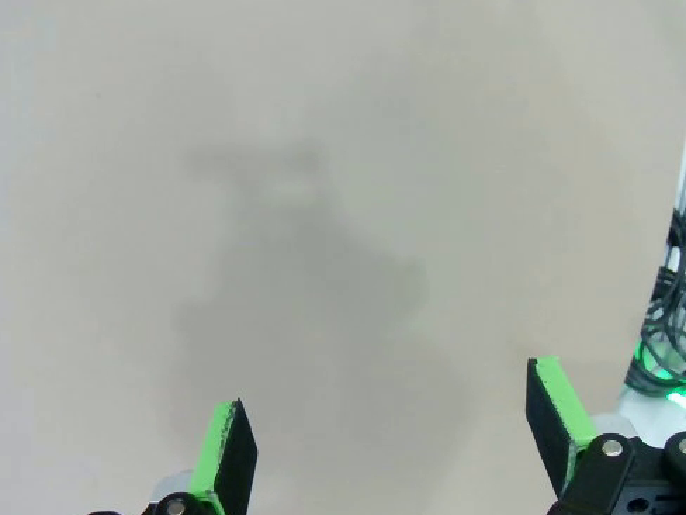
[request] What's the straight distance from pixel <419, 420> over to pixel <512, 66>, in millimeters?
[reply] 257 millimeters or so.
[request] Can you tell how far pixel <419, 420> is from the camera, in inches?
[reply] Somewhere near 13.8 inches.
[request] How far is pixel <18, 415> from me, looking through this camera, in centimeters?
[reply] The depth is 32.1 centimeters.
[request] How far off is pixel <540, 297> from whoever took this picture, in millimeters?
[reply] The depth is 346 millimeters.
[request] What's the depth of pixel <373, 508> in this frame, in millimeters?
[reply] 360 millimeters.
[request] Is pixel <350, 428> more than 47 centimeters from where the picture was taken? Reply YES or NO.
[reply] NO
